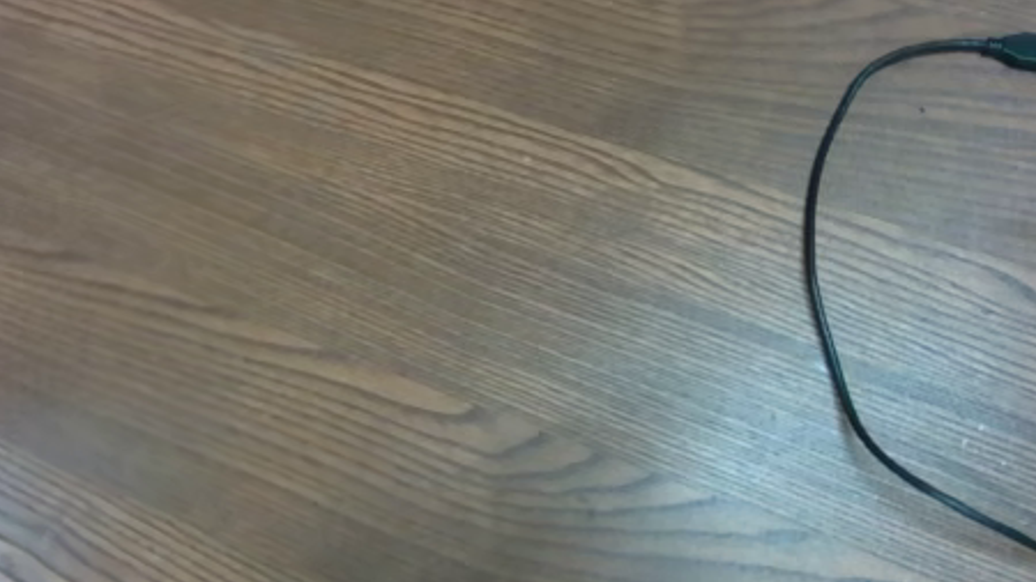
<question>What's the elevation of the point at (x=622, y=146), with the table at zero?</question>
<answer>Roughly 0.0in</answer>
